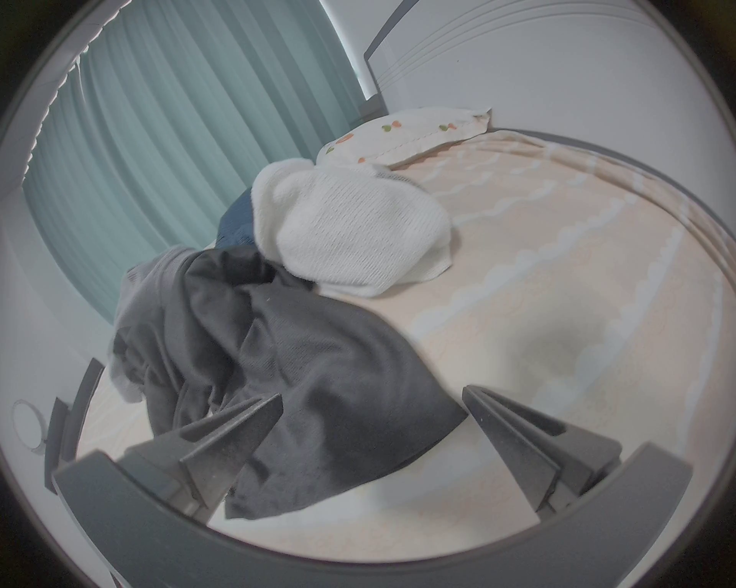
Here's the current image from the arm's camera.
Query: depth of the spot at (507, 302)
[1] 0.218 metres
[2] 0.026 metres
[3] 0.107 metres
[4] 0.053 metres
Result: 3
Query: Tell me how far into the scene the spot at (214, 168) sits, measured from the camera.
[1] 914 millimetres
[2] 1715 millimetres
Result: 1
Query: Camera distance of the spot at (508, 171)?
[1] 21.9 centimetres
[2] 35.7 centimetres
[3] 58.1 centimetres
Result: 1
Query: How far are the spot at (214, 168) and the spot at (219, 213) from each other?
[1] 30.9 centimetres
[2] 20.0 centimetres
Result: 1
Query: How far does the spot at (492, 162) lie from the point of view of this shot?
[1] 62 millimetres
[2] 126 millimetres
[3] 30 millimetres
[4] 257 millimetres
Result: 4
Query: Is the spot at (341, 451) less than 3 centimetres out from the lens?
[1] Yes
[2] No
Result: 2
